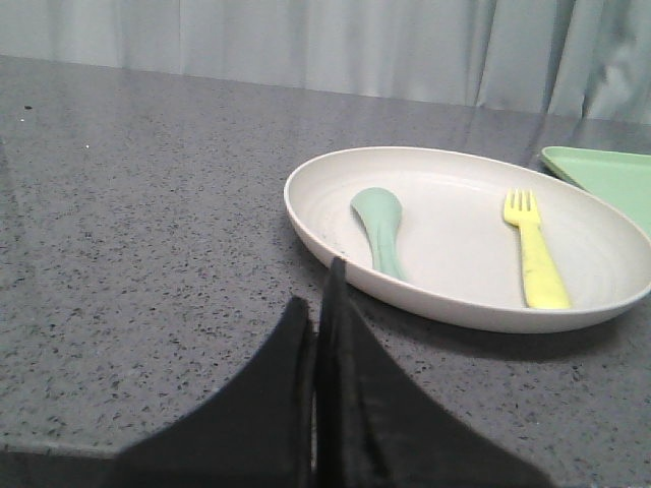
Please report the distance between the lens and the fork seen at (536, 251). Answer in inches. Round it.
12 in from the camera.
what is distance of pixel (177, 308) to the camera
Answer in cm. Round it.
Depth: 24 cm.
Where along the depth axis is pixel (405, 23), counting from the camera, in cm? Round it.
Somewhere near 72 cm.
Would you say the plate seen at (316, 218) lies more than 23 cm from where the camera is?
Yes.
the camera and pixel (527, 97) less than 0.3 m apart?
No.
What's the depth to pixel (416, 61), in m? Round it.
Roughly 0.74 m from the viewpoint.
